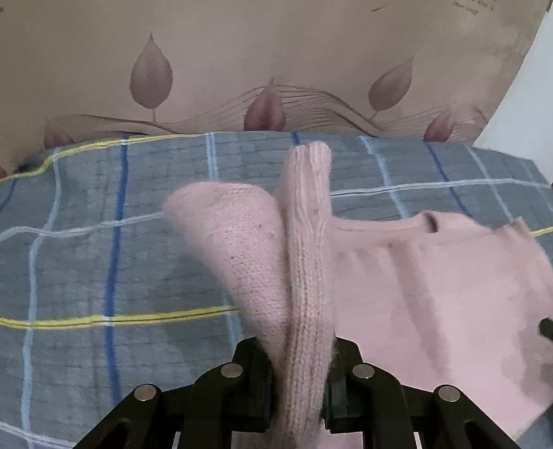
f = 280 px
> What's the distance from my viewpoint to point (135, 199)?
~27.9 cm
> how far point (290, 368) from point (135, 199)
~26.4 cm
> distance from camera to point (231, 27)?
~23.5 cm
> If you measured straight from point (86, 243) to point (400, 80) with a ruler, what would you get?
~40.2 cm
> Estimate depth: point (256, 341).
~9.2 cm
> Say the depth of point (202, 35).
~23.8 cm
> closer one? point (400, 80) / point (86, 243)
Point (86, 243)
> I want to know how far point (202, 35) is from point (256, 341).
~28.7 cm
